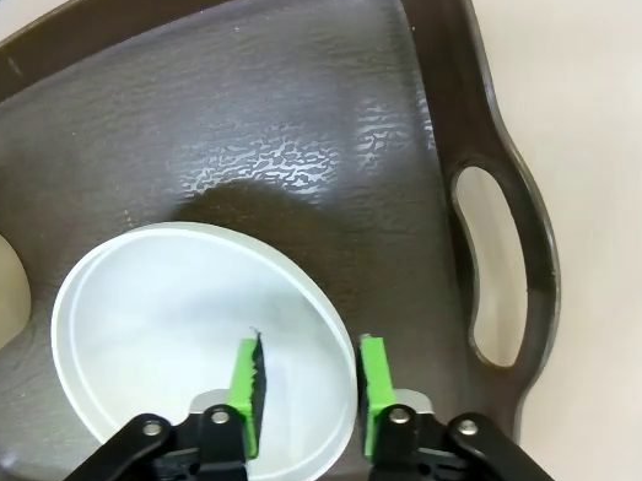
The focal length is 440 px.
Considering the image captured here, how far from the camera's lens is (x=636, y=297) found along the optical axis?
0.179 meters

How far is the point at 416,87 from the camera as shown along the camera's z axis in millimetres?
159

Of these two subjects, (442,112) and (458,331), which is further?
(458,331)

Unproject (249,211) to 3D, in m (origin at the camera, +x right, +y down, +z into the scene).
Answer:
(-0.029, -0.012, 0.178)

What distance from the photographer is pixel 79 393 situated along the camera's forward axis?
0.158 meters

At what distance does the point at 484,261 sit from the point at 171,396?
0.145 metres

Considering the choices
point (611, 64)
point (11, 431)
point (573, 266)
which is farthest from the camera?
point (11, 431)

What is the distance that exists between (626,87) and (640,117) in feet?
0.048

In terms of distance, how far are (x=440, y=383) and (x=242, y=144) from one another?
0.138 metres

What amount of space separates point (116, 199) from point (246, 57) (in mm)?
84

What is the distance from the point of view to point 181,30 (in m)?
0.158

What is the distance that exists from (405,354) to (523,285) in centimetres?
6.1

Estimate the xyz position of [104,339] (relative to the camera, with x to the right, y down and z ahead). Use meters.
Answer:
(-0.088, 0.041, 0.164)

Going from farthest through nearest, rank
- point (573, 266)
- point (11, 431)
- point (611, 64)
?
point (11, 431), point (573, 266), point (611, 64)

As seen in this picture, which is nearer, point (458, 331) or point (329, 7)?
point (329, 7)

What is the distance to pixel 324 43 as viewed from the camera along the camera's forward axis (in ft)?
0.513

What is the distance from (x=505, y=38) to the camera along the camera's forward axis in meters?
0.153

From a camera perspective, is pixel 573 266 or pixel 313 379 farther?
pixel 573 266

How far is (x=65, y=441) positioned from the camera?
232 mm

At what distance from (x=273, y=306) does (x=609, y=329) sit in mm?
163

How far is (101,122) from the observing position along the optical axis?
0.172 metres

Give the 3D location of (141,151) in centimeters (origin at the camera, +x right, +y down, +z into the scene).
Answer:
(-7.5, -3.8, 17.4)

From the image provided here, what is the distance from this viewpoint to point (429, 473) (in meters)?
0.094
